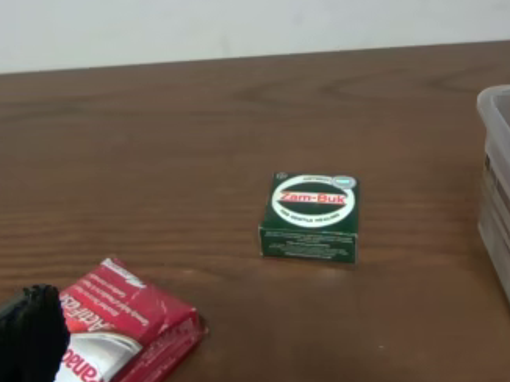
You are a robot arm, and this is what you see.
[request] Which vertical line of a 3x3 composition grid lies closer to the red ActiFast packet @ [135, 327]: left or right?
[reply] left
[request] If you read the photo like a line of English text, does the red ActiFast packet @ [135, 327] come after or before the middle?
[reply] before
